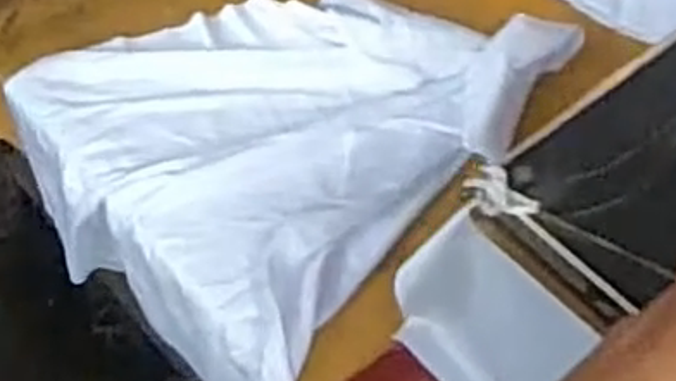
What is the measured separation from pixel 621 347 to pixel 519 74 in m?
0.58

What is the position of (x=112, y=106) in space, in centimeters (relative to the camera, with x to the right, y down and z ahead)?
(-21.7, -8.2, 103.9)

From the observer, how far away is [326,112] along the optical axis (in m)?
1.02

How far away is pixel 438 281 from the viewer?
2.460 ft

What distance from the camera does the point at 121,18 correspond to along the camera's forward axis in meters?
1.14

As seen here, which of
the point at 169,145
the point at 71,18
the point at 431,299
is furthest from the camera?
the point at 71,18

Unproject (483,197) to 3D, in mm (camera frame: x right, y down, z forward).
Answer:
(83, 4, 630)

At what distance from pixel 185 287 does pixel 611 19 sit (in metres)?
0.50

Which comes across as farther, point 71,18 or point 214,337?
point 71,18

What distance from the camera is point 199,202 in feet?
3.17

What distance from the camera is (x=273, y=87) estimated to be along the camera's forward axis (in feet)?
3.42

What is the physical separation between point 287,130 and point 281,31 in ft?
0.38

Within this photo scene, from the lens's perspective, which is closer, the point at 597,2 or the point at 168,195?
the point at 168,195

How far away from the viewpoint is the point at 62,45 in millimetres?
1116

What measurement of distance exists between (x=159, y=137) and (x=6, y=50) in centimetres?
21.1

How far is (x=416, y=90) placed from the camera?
40.47 inches

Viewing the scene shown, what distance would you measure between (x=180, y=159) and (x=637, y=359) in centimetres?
61.7

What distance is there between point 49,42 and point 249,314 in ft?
1.31

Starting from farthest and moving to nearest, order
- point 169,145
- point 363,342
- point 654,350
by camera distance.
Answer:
1. point 169,145
2. point 363,342
3. point 654,350

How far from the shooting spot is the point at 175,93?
104.8 cm

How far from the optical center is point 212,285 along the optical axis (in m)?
0.92

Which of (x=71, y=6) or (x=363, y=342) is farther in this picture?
(x=71, y=6)

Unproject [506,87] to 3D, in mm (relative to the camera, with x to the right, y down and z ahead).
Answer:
(153, -94, 1010)
